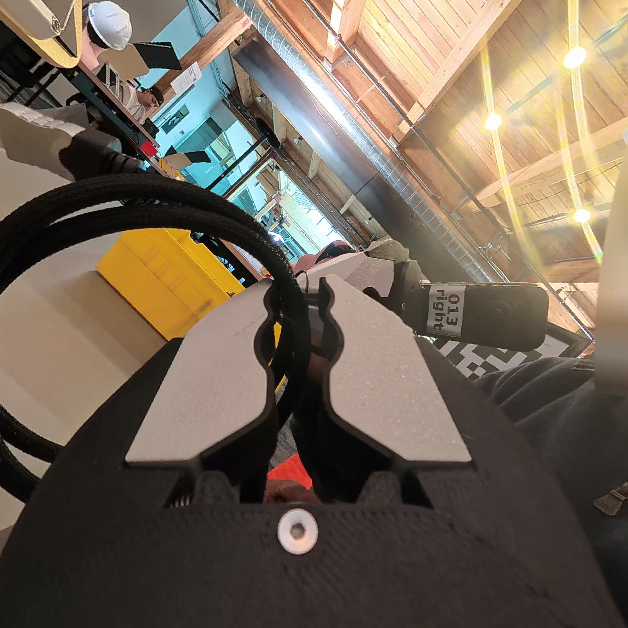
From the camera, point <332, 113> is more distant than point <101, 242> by 3.3 metres.
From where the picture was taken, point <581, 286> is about 3.9 metres away.
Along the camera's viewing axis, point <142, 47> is 2.1 metres out.
